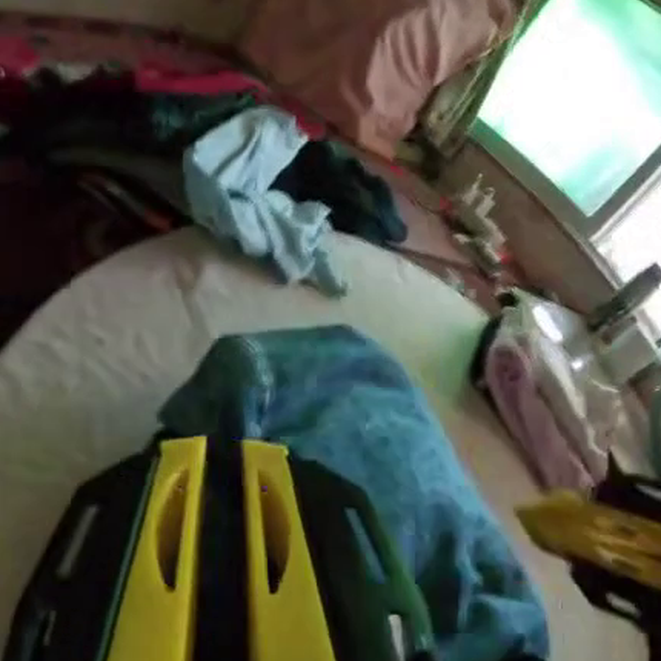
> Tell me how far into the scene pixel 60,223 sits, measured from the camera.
50.0 cm.
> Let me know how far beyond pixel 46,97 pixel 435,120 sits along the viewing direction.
124.4 cm.
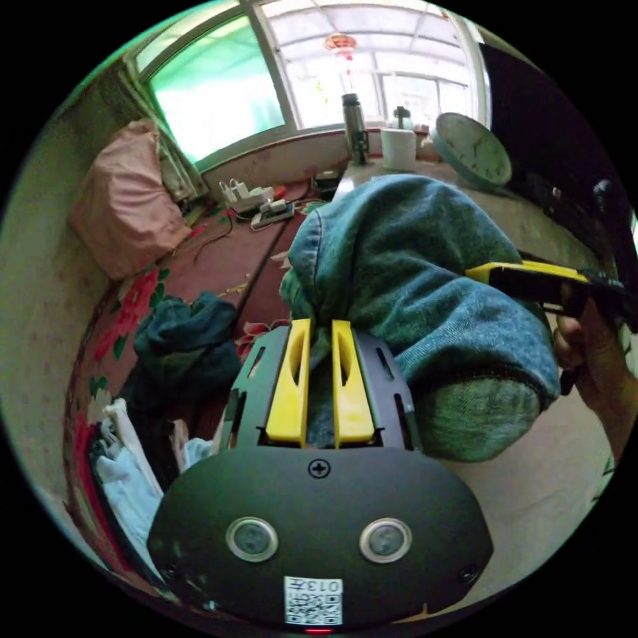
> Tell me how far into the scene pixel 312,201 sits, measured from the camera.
64.2 cm.
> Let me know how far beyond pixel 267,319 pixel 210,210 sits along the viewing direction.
54.0 cm.
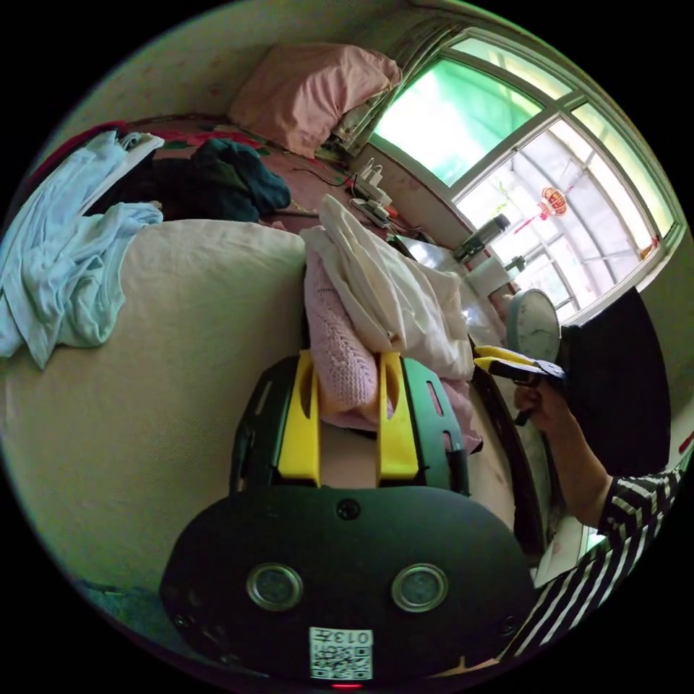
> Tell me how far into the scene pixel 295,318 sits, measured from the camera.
22.1 cm.
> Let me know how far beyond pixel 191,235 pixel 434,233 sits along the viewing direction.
71.1 cm.
